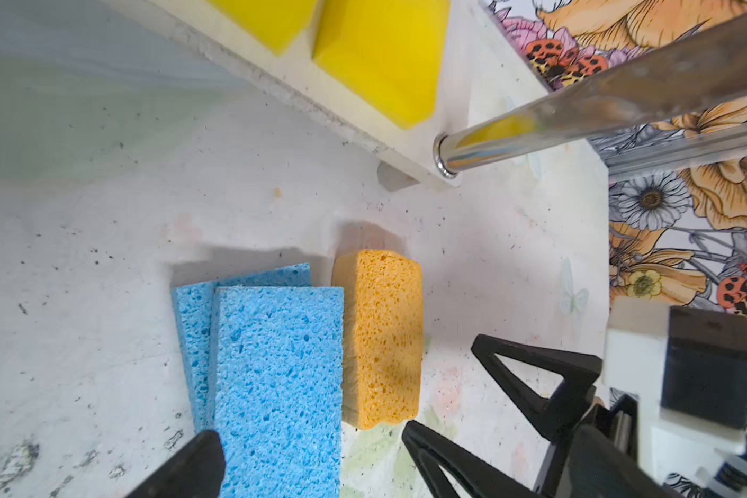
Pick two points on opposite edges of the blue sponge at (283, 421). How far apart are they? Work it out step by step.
Actual span: about 7.5 cm
Edges: (210, 420), (340, 423)
Span in pixels = sqrt((340 - 210)^2 + (423 - 420)^2) = 130 px
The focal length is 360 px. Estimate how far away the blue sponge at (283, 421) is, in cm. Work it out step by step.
Depth = focal length * actual span / span in pixels = 360 * 7.5 / 130 = 20.8 cm
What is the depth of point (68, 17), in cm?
17.3
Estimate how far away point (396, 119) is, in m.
0.223
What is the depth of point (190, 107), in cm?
20.7
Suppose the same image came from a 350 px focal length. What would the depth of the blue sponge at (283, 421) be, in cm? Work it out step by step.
Depth = focal length * actual span / span in pixels = 350 * 7.5 / 130 = 20.2 cm
